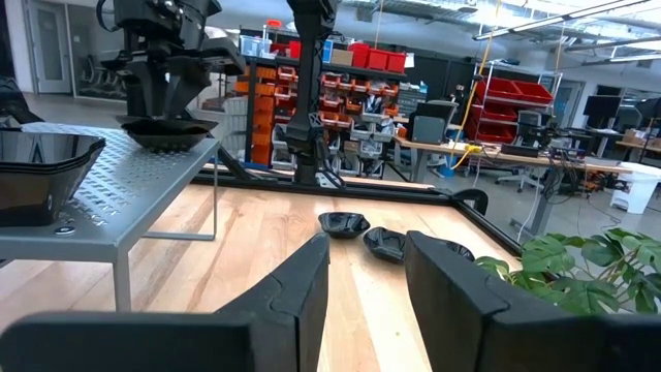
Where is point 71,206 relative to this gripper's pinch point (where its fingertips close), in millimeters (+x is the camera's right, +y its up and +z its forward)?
(-174, 7, 99)

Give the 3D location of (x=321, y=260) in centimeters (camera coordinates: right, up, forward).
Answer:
(-0.3, -1.8, 8.3)

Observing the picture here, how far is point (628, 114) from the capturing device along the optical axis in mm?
4334

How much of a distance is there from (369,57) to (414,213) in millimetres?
1767

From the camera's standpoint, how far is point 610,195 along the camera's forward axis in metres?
3.71

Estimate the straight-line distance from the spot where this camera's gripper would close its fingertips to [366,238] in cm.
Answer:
43.2

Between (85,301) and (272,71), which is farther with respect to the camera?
(272,71)

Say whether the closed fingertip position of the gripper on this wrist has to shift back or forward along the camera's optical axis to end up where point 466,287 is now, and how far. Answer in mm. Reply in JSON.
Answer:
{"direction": "back", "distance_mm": 41}

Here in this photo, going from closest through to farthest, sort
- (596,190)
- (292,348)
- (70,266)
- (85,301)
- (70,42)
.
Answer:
(292,348), (85,301), (70,266), (596,190), (70,42)

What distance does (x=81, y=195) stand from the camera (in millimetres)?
226

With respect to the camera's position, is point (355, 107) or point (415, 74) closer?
point (355, 107)

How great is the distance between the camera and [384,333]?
0.36 metres

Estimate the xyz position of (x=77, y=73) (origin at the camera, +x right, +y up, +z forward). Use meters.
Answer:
(-3.365, 1.512, 4.388)

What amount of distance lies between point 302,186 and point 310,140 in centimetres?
11.0

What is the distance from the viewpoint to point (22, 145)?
21.8 cm

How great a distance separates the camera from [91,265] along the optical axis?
41.2cm

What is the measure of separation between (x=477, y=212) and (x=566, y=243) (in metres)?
0.36

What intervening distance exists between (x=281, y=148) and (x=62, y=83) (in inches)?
153.83

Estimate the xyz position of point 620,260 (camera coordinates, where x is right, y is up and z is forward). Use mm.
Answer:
(296, -75, 340)

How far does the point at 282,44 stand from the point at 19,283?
262.7 centimetres

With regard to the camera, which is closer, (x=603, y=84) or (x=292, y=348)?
(x=292, y=348)

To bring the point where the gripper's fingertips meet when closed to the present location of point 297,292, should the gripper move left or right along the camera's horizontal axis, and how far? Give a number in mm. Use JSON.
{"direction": "left", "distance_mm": 17}

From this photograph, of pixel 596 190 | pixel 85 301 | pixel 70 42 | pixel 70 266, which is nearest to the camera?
pixel 85 301

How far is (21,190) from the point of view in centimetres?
16.1

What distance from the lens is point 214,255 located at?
1.547 feet

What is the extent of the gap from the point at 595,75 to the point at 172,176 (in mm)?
5674

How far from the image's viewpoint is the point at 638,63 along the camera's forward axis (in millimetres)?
4300
